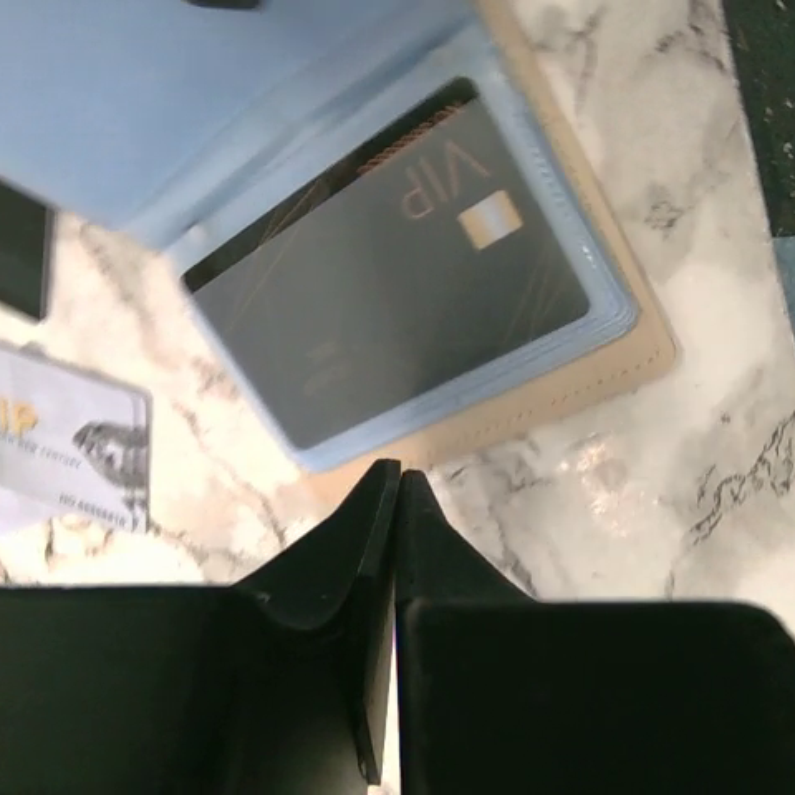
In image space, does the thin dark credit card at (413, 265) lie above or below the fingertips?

above

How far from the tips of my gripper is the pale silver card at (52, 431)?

about 12.6 cm

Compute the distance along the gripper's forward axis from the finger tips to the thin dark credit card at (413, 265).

about 3.3 cm

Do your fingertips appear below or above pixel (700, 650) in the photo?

above

